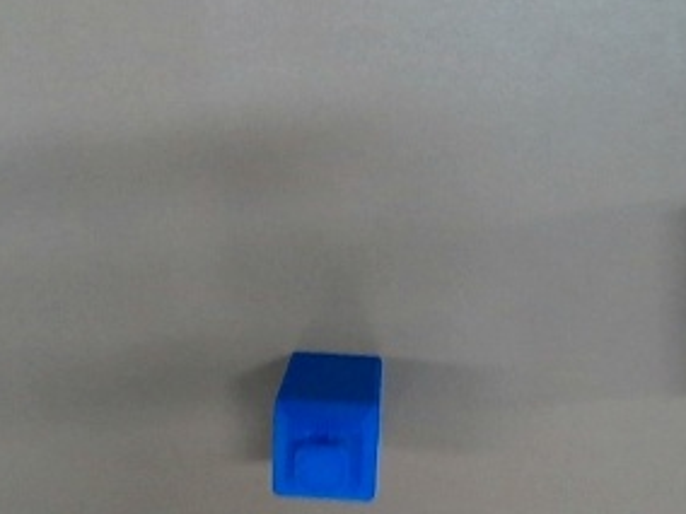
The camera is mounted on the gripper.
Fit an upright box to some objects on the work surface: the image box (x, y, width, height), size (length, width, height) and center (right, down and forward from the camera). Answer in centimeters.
blue cube: [273, 352, 111, 150]; [4.7, 4.5, 7.8]; [-0.5, 7.4, 42.7] cm

